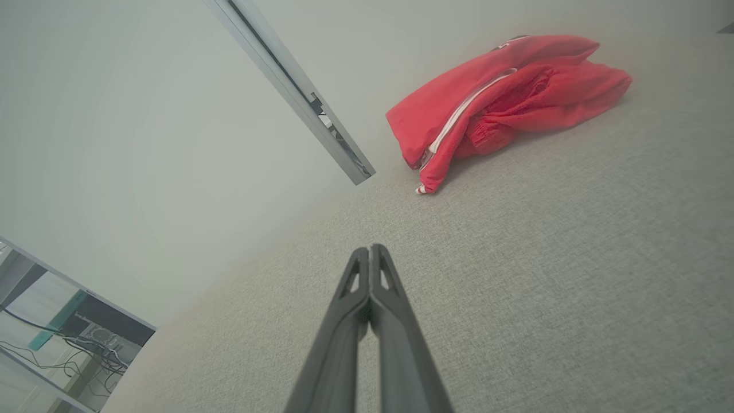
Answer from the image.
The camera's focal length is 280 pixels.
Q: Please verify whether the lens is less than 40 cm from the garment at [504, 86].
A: yes
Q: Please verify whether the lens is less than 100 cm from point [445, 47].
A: yes
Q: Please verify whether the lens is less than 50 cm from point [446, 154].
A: yes
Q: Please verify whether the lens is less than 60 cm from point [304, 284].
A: yes
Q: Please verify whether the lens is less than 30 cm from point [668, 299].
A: yes
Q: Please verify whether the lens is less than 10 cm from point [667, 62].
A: no
